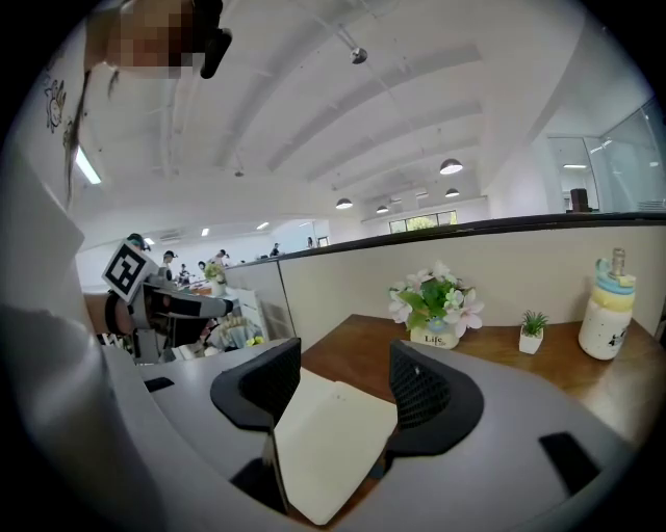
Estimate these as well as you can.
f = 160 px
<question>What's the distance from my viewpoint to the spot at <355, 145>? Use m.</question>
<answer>About 3.424 m.</answer>
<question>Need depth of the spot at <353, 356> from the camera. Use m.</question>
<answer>That's 0.365 m.</answer>
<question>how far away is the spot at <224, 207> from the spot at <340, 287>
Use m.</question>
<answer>It comes to 4.590 m.</answer>
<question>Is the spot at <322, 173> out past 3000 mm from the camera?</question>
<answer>yep</answer>
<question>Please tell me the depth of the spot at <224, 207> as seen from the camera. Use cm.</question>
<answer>I'd say 354.8 cm.</answer>
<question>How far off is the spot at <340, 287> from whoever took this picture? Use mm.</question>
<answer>Approximately 626 mm.</answer>
